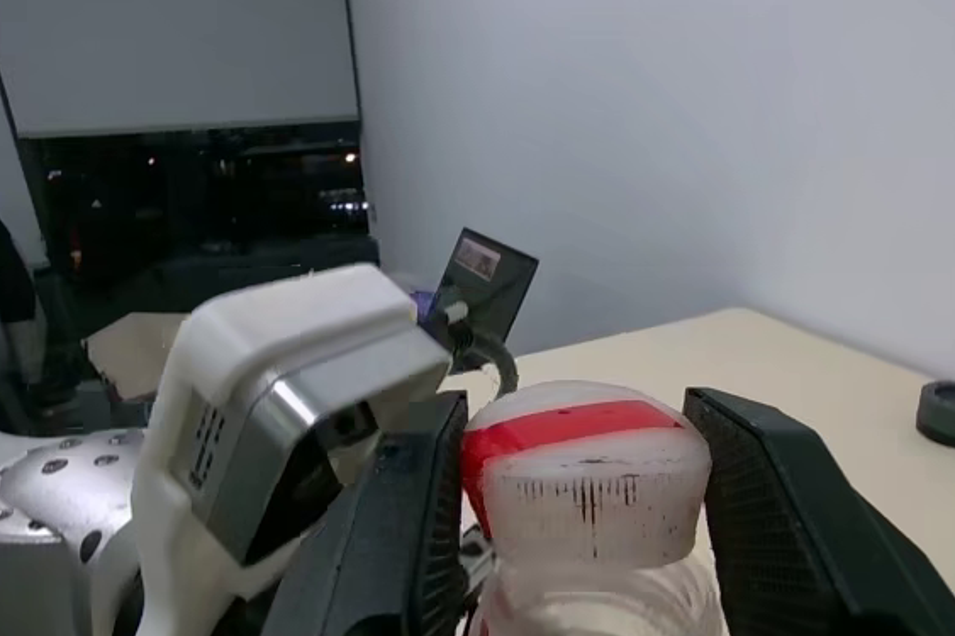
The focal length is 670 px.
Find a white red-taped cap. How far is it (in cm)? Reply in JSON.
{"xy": [579, 470], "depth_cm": 8.2}
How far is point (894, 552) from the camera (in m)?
0.06
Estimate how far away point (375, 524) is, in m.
0.07
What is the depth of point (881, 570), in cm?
6.0
